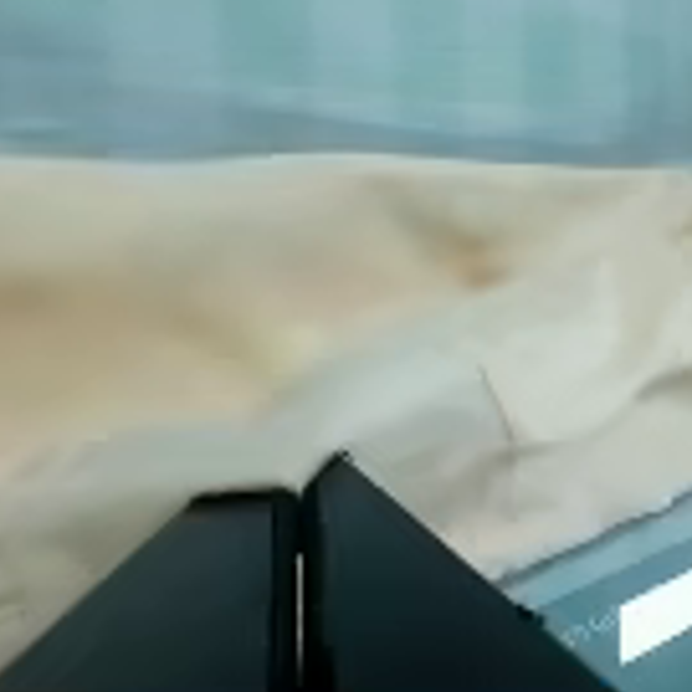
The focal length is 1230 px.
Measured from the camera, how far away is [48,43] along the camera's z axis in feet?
0.998

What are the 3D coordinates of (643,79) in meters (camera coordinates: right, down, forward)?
(0.128, -0.115, 0.528)

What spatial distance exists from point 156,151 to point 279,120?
5.0 centimetres

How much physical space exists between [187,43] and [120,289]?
0.073 metres

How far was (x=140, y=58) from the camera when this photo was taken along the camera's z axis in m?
0.326

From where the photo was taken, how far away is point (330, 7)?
38.1 cm

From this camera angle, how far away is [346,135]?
0.388m

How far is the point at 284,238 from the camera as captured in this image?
14.33 inches

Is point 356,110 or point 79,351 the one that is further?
point 356,110

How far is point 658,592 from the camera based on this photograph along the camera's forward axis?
55.8 centimetres

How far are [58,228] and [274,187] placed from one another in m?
0.078

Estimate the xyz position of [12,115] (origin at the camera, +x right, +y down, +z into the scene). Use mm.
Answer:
(-81, -56, 296)

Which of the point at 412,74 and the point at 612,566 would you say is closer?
the point at 412,74

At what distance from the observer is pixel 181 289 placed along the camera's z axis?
1.105ft

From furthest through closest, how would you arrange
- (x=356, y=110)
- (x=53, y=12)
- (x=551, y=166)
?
(x=551, y=166) → (x=356, y=110) → (x=53, y=12)

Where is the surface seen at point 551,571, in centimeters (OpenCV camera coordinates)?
(8.0, 8.8, 48.7)

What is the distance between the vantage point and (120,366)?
0.324 metres

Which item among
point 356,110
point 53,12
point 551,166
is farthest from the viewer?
point 551,166

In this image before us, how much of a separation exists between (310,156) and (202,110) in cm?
4.5

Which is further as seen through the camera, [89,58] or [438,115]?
[438,115]

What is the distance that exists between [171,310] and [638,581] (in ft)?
0.963

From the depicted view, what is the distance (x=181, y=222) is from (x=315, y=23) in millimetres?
86

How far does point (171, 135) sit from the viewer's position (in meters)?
0.334
